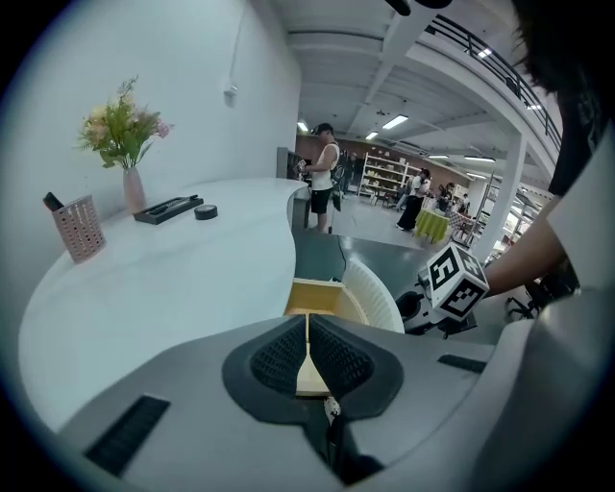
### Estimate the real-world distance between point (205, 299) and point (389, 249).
217.3 centimeters

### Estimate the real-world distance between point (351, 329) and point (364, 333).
0.9 centimeters

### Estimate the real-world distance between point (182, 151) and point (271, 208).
59.1 centimeters

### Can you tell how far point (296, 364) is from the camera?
8.7 centimeters

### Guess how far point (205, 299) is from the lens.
11.6 centimeters

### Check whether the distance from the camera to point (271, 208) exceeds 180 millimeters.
yes

